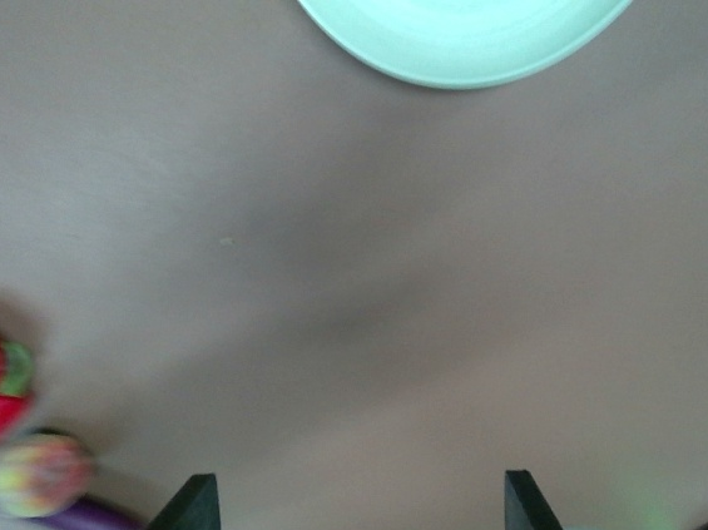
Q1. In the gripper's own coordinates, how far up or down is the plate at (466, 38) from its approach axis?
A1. 19.8 cm up

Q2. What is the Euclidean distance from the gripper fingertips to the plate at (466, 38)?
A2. around 24.7 cm

